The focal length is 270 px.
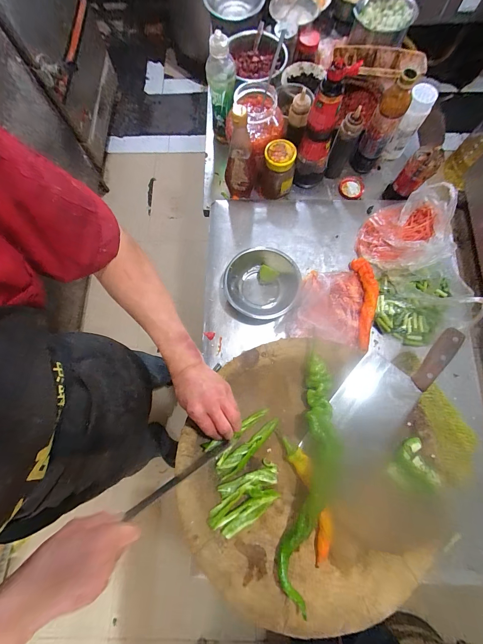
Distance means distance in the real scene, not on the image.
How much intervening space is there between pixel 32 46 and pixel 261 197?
1.07 meters

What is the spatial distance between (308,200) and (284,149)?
13.6 centimetres

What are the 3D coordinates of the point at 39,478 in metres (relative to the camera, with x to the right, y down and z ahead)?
(-0.249, 0.193, 0.339)

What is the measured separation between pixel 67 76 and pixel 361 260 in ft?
4.55

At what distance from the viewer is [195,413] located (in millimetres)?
387

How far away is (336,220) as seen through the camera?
0.68 meters

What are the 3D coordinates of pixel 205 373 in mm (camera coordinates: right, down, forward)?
(-56, 80, 427)

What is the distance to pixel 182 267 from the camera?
4.916 ft

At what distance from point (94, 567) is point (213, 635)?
1.32 m

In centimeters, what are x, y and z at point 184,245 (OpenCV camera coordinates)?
(-32.1, -43.0, 154.8)

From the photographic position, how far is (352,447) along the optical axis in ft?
1.46

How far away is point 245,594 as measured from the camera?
389 mm

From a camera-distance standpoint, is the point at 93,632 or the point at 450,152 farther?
the point at 450,152

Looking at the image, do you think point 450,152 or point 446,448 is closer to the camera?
point 446,448

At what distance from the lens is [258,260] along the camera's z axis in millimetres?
629

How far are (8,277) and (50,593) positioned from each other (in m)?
0.29

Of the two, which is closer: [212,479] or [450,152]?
[212,479]

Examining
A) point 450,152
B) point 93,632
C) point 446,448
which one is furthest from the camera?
point 450,152

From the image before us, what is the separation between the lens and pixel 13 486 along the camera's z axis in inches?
11.28

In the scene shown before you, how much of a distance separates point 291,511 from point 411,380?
28.6 centimetres

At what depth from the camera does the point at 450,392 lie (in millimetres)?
569

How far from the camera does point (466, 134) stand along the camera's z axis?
65.67 inches

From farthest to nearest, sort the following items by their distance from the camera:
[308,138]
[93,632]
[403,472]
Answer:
[93,632] > [308,138] > [403,472]
